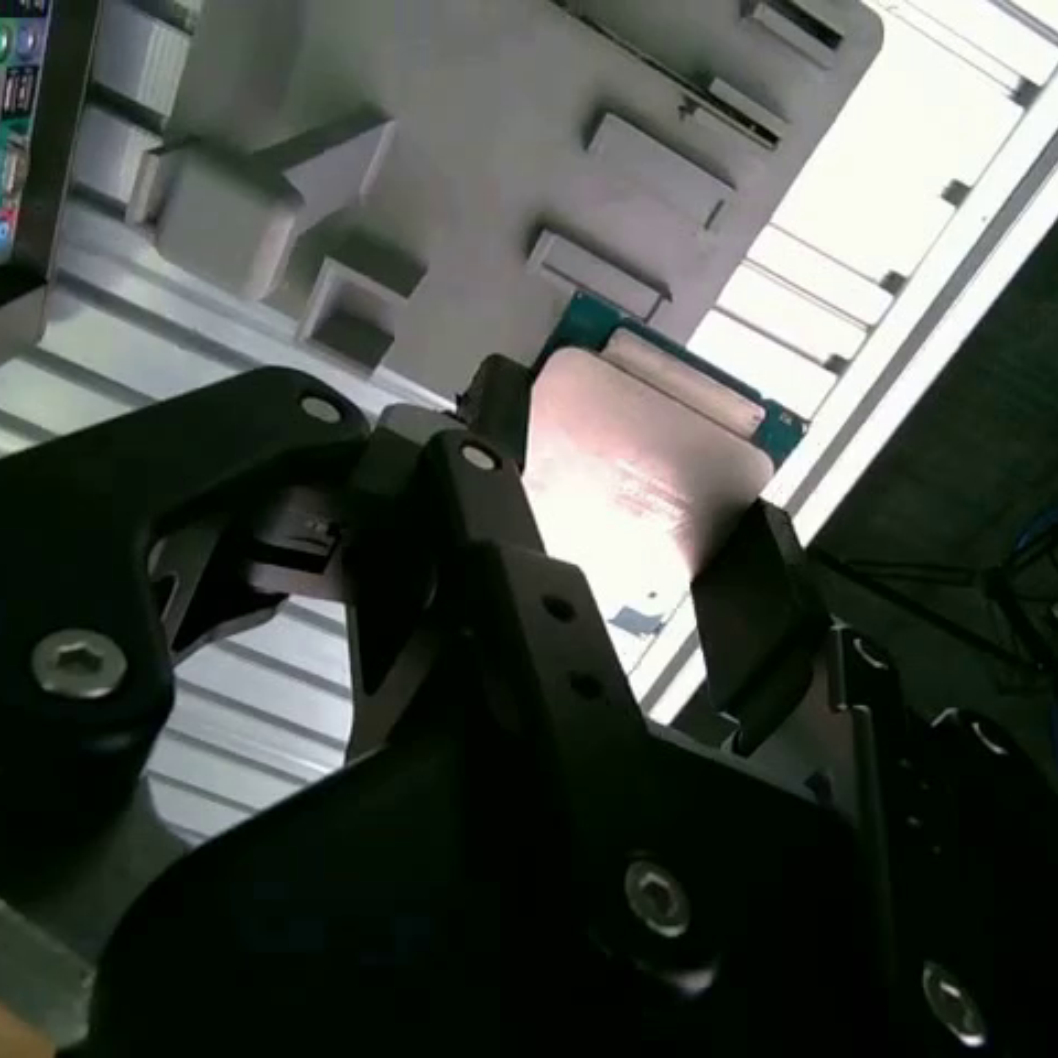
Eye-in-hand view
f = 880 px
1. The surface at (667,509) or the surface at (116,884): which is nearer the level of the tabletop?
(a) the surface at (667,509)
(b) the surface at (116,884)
a
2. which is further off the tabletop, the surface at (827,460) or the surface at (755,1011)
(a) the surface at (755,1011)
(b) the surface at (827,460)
a
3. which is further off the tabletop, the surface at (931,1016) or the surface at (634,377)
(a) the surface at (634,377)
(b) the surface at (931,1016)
b
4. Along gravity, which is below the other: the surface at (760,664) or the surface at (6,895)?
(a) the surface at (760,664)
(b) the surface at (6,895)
a
